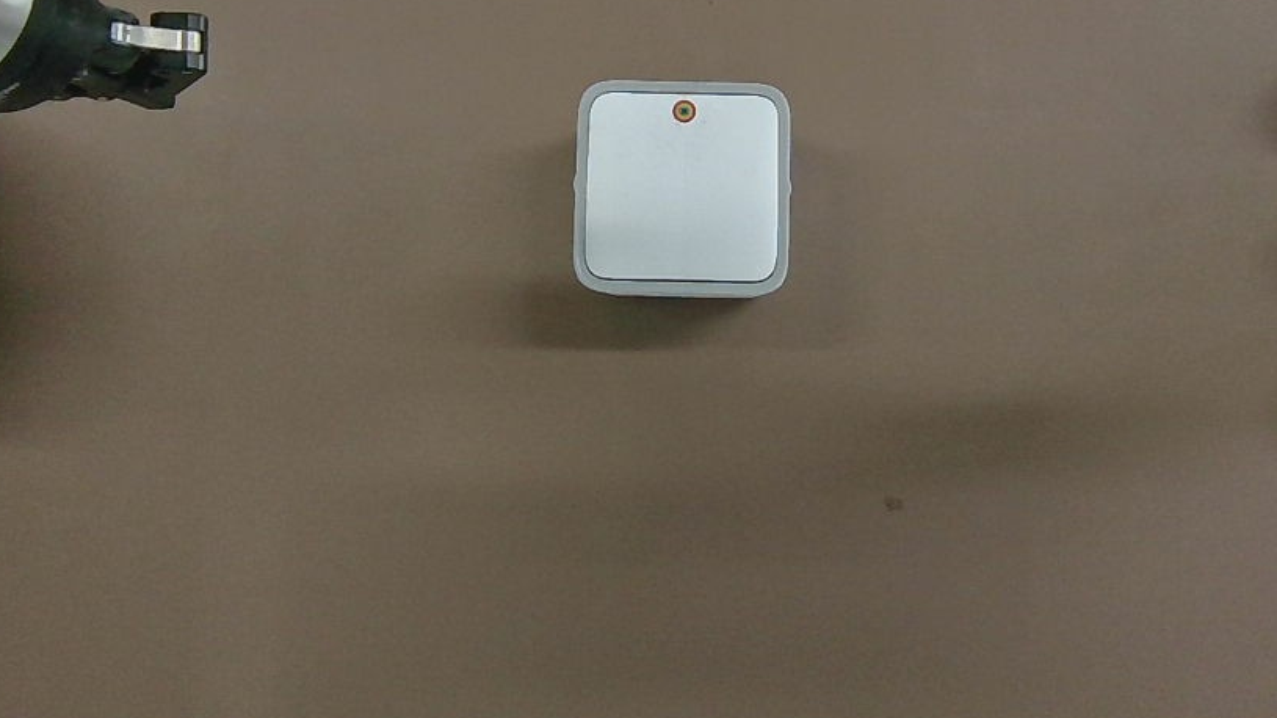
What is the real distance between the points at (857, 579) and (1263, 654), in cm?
32.2
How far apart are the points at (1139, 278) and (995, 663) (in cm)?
32.7
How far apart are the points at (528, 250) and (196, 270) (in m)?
0.27
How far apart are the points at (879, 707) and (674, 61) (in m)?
0.54
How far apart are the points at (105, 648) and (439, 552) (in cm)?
25.7
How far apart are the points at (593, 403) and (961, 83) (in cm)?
40.0
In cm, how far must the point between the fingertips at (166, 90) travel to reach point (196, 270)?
32.1
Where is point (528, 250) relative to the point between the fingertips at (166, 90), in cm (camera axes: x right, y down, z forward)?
14.9, 10.0, 29.0
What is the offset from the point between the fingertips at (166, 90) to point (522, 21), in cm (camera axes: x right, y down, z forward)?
13.9, -9.1, 31.5
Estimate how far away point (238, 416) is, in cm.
84.8
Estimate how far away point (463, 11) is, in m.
0.90
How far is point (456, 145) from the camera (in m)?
0.89
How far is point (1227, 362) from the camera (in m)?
0.86
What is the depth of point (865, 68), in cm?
89.6
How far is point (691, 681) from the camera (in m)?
0.83
